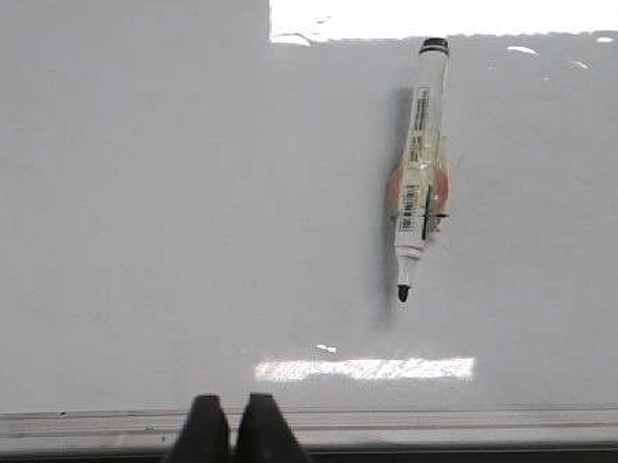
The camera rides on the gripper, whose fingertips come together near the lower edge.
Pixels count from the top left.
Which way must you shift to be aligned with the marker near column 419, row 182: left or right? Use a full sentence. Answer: From the hand's current position, the marker near column 419, row 182 is to the right.
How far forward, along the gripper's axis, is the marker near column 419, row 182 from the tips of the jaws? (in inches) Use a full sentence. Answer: Looking down the gripper's axis, the fingertips are behind the marker near column 419, row 182 by 8.9 inches.
